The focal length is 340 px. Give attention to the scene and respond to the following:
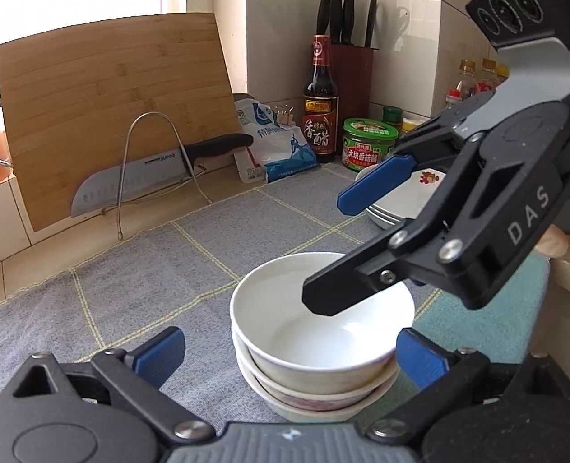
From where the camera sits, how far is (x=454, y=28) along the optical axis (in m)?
0.539

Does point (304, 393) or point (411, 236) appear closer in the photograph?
point (411, 236)

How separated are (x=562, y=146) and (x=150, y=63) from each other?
1.591 feet

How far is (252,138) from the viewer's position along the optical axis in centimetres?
52.7

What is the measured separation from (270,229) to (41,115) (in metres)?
0.333

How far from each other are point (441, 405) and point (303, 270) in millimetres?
173

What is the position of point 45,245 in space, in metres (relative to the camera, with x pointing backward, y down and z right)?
(-0.396, 0.015, -0.345)

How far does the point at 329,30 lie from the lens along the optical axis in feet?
2.042

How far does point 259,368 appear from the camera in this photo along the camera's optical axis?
0.168 meters

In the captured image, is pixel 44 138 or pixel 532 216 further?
pixel 44 138

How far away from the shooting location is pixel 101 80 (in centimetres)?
36.4

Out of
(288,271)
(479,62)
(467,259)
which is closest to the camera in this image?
(467,259)

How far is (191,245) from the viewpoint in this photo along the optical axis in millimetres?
395

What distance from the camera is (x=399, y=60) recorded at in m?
0.599

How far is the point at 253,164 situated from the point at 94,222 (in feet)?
0.909

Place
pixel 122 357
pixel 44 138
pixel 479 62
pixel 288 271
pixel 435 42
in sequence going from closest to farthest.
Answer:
pixel 122 357 → pixel 288 271 → pixel 44 138 → pixel 435 42 → pixel 479 62

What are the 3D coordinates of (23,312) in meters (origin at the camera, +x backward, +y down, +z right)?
(-0.281, 0.085, -0.291)

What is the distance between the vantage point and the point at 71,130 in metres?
0.345

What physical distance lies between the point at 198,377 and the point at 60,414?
20.2cm

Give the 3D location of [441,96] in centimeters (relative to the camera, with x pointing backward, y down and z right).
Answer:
(-59.1, -27.8, 31.4)

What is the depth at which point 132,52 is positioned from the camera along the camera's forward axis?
1.276ft

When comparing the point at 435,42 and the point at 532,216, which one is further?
the point at 435,42

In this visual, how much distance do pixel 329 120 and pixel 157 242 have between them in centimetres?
37.5
